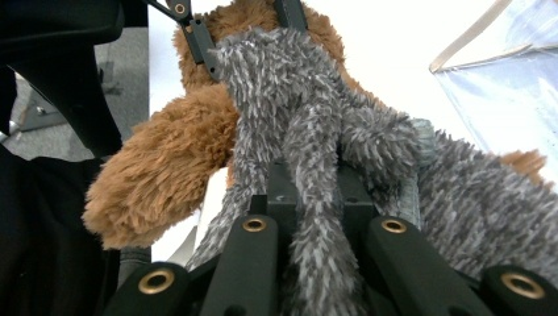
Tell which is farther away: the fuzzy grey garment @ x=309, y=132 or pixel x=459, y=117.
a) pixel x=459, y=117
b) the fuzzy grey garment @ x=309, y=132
a
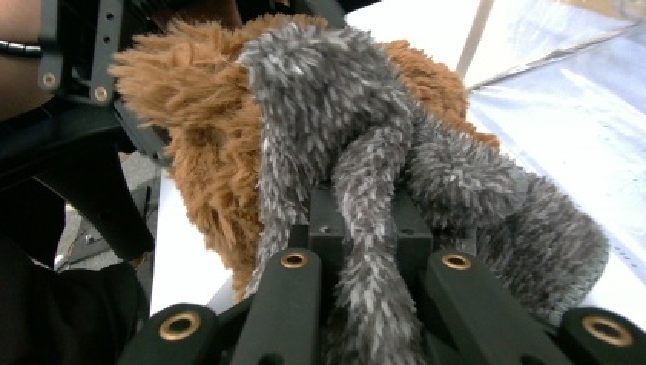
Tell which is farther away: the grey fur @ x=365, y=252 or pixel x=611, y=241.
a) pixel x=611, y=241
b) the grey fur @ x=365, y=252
a
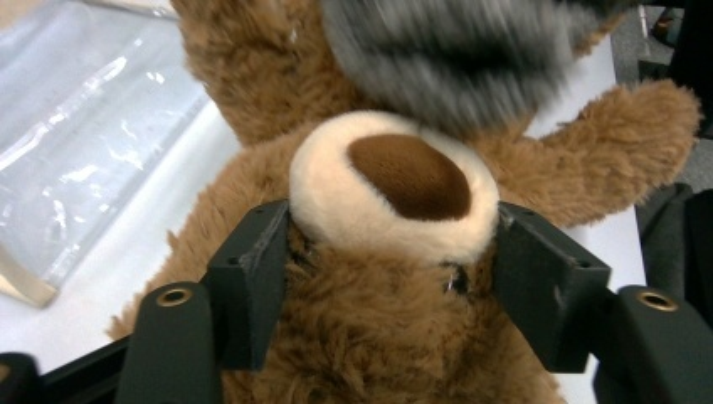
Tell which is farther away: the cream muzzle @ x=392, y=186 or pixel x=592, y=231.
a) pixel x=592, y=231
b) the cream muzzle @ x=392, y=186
a
